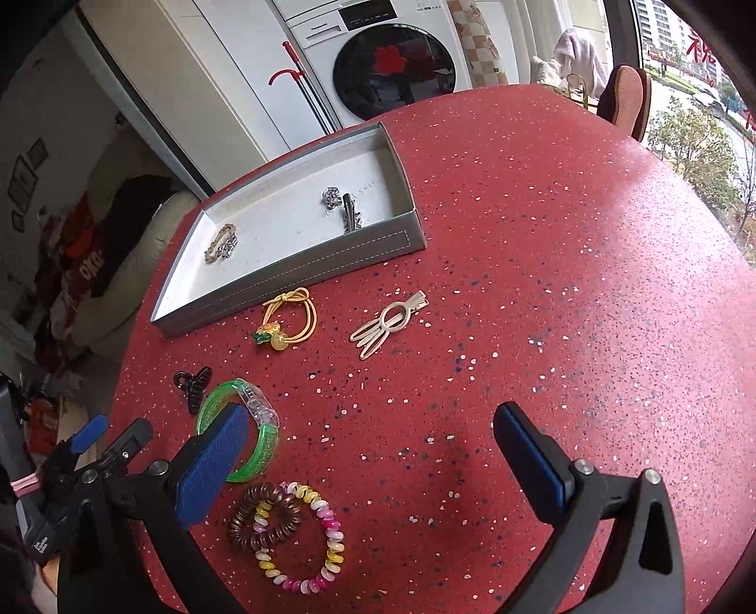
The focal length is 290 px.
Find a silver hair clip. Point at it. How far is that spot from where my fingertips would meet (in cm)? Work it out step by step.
Where the fingertips would meet: at (372, 403), depth ≈ 12.9 cm
Silver hair clip: at (371, 333), depth ≈ 18.6 cm
Ahead = object depth − fingertip depth = 18.6 − 12.9 = 5.7 cm
Right of the fingertips ≈ 0.0 cm
Down from the fingertips ≈ -3.0 cm
Straight-line distance = √(ahead² + right² + down²) = √(5.7² + 0.0² + (-3.0)²) = 6.4 cm
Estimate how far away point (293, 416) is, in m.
0.178
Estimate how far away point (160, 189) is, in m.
0.981
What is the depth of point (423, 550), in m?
0.111
